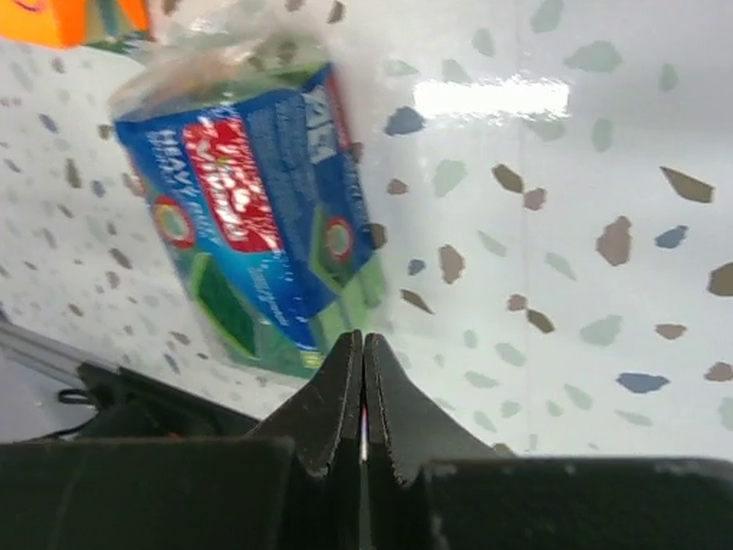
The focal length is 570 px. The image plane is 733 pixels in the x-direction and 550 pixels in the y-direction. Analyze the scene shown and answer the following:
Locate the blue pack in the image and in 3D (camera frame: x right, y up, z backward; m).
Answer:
(259, 213), at (-0.039, 0.023, -0.209)

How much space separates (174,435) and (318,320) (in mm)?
329

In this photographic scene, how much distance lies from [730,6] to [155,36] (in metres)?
0.242

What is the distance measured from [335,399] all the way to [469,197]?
0.501 ft

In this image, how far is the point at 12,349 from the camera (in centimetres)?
66.6

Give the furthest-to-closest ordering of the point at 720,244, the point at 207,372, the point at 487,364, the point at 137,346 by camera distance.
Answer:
1. the point at 137,346
2. the point at 207,372
3. the point at 487,364
4. the point at 720,244

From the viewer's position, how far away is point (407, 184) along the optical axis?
244 millimetres

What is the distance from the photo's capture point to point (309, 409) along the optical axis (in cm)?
9.2

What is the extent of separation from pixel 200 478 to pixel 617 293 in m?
0.214

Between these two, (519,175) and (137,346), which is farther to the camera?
(137,346)

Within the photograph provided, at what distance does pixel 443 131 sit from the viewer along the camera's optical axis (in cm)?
22.2

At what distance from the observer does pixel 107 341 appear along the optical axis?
0.510 metres

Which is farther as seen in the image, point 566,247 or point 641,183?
point 566,247

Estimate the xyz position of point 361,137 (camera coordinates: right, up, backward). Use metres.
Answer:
(-0.002, 0.059, -0.244)

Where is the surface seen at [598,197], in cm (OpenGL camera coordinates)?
(8.3, 2.8, -20.3)

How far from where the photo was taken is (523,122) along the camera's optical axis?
203mm

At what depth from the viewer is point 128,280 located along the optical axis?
0.427 metres

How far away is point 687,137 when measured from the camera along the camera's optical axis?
0.581 ft
